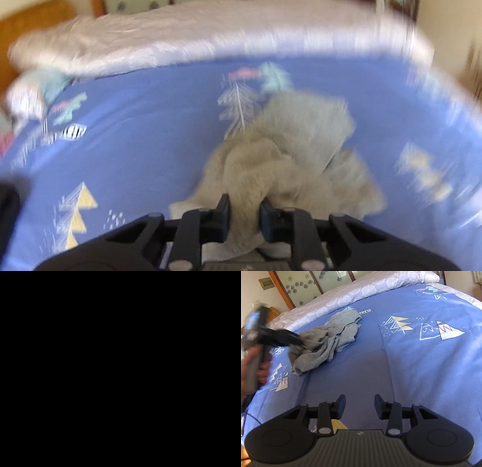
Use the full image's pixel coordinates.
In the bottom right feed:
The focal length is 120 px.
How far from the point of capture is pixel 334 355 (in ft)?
1.11

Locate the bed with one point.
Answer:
(417,365)

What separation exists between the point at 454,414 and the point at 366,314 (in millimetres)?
486

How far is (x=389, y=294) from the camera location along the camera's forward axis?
1.946 feet

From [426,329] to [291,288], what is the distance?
7.742 feet

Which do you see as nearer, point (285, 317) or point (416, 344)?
point (416, 344)

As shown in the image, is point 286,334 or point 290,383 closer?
point 286,334

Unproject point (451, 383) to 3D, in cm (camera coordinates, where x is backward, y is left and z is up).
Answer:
(-15.3, -14.9, -2.4)

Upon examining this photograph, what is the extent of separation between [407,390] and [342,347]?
23.2 cm

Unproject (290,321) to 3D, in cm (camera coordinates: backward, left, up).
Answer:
(-96.0, 72.2, 48.3)

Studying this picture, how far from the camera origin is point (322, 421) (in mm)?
65

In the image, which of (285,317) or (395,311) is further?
(285,317)

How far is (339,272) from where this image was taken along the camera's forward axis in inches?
57.53

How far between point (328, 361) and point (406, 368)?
0.679 ft

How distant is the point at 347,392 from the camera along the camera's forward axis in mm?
226

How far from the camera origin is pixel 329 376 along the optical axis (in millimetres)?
283

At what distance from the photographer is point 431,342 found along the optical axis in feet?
0.77

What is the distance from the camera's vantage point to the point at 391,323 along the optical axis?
13.90 inches
